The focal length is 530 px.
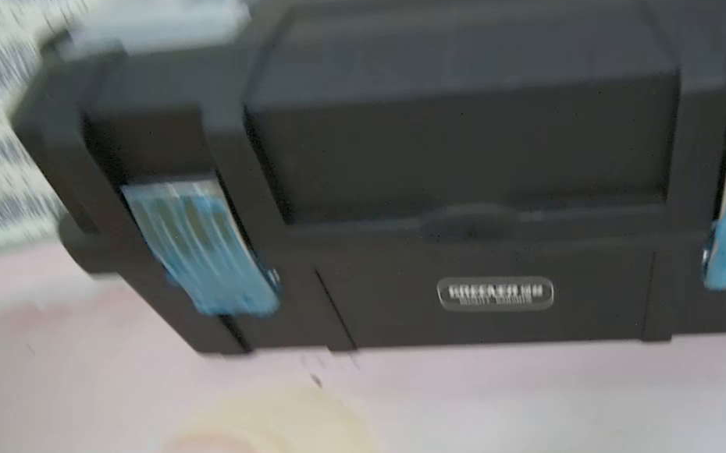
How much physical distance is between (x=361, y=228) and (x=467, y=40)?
87 mm

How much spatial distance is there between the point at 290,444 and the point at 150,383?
0.11m

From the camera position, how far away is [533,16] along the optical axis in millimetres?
203

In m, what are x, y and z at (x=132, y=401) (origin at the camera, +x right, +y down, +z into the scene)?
(-0.133, 0.099, 0.359)

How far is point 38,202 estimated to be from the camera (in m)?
0.53

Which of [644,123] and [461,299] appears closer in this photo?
[644,123]

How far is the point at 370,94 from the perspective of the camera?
0.676ft

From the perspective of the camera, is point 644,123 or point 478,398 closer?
point 644,123

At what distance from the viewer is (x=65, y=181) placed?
0.893 feet

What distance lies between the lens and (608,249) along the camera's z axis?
22.1 cm

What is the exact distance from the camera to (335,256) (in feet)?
0.82

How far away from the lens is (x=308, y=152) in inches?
8.96

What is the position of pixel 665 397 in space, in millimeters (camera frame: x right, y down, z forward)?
(158, 84, 247)

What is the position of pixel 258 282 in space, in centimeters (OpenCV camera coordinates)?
(-4.6, 2.5, 27.0)

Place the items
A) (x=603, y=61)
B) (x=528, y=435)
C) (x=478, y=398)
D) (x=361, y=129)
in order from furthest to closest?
(x=478, y=398) → (x=528, y=435) → (x=361, y=129) → (x=603, y=61)

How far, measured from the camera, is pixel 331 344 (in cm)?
32.2

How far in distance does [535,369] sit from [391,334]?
84mm

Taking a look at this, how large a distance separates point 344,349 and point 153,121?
0.16m

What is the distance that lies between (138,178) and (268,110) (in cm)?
7.5

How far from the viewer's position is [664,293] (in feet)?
0.77

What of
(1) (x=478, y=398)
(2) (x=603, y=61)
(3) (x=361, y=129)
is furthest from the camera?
(1) (x=478, y=398)

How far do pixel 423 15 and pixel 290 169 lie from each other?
8.2 cm
